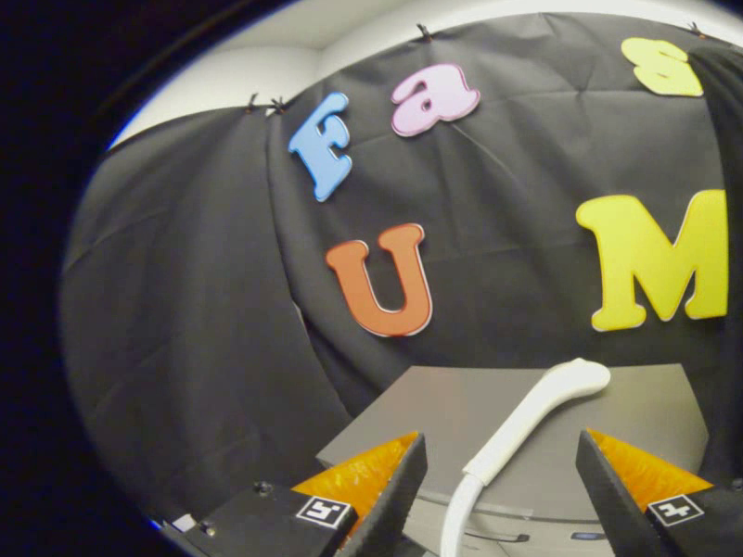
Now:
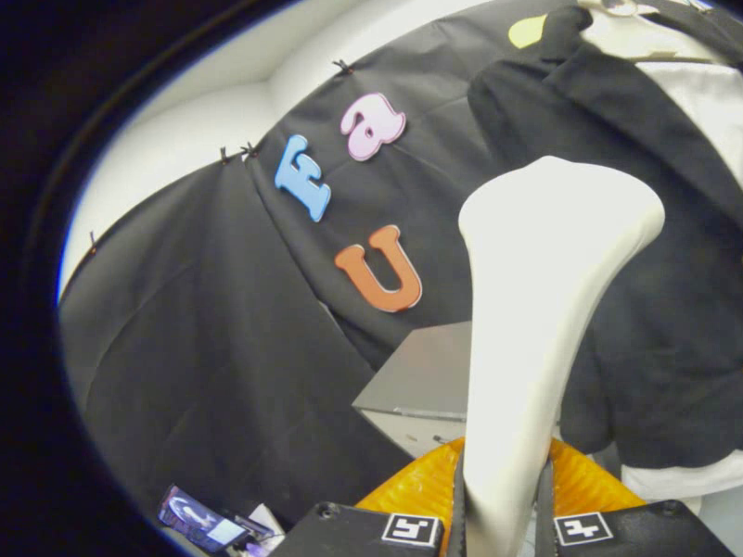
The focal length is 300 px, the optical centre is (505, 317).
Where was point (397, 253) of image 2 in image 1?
[411, 262]
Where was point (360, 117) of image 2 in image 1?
[422, 86]
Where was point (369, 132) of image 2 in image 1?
[427, 104]
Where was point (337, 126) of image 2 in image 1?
[389, 92]
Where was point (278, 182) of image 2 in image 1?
[293, 144]
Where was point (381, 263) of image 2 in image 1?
[386, 271]
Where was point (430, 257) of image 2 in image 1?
[455, 276]
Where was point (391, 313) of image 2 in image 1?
[380, 338]
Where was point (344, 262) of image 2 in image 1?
[337, 260]
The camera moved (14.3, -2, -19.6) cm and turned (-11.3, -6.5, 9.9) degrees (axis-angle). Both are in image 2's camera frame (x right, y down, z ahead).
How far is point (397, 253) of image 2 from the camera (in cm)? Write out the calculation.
In image 1: (411, 262)
Lens distortion: too large to triangulate
Depth by eye ~ 79.9 cm
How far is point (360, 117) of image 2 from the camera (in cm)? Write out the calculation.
In image 1: (422, 86)
Lens distortion: too large to triangulate
Depth by eye ~ 54.6 cm
